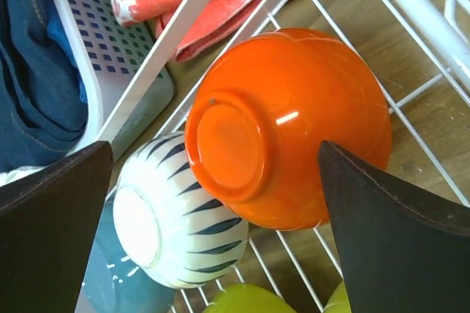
**Between the orange bowl at (x=291, y=90) and the blue bowl at (x=119, y=289), which sits closer to the tool tip?**
The orange bowl.

